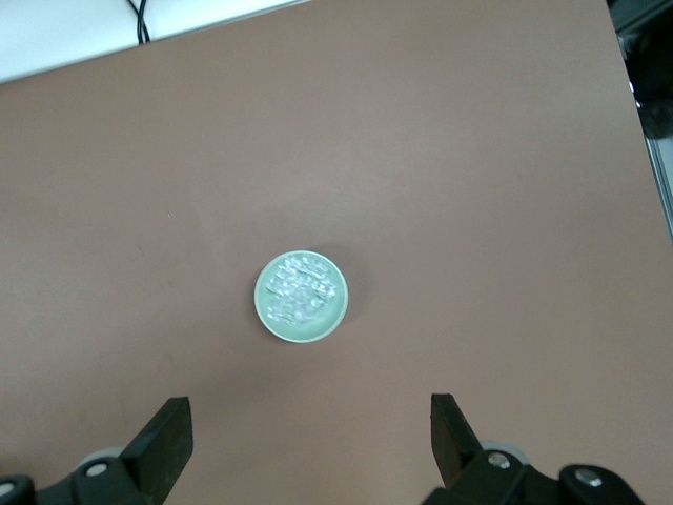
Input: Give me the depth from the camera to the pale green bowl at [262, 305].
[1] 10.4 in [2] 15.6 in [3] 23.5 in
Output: 3
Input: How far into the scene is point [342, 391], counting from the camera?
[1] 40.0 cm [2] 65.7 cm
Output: 2
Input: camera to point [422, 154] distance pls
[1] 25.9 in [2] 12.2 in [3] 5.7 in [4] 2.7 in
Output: 1
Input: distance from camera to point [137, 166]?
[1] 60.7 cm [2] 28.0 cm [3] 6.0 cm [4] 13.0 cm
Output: 1
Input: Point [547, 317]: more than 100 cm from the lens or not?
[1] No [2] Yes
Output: 1
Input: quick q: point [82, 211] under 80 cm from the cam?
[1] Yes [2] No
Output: 1
